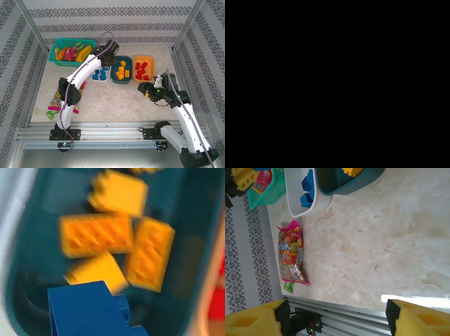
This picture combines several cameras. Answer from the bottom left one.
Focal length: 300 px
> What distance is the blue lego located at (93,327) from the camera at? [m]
about 0.089 metres
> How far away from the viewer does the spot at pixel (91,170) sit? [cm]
about 29.6 centimetres
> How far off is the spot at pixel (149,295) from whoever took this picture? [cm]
about 31.3 centimetres
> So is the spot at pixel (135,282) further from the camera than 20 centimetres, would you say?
yes
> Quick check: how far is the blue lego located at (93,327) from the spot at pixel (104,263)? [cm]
about 18.2 centimetres
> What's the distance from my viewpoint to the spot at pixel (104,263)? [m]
about 0.270 metres
